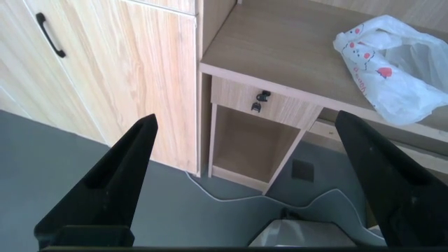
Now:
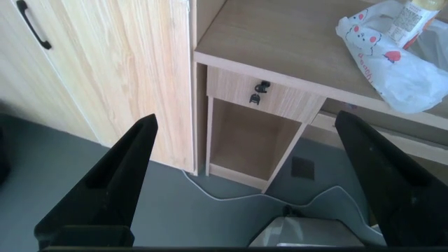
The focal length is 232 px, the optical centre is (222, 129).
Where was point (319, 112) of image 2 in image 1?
[317, 120]
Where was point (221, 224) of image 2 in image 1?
[222, 224]
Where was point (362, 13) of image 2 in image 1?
[358, 28]
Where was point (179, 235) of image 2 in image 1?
[182, 234]
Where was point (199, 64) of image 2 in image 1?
[204, 74]
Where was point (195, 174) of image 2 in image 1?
[198, 176]
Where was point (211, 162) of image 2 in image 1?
[213, 164]
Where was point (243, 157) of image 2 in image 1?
[245, 160]
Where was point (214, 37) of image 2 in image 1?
[219, 49]
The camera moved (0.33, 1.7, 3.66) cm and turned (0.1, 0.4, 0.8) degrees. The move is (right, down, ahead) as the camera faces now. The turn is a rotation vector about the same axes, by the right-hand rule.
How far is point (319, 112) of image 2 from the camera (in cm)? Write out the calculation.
In image 1: (317, 120)
Lens distortion: small
Without the rotation = (317, 120) rotated by (-0.1, -0.4, -0.8) degrees = (315, 119)
Disparity in y = 119 - 112 = 7 px, too small to triangulate
Depth ≈ 58.8 cm
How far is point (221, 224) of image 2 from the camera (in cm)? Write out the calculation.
In image 1: (222, 224)
Lens distortion: small
Without the rotation = (222, 224) rotated by (-0.1, -0.4, -0.8) degrees = (222, 224)
Disparity in x = 222 - 221 = 1 px, too small to triangulate
Depth ≈ 97.7 cm
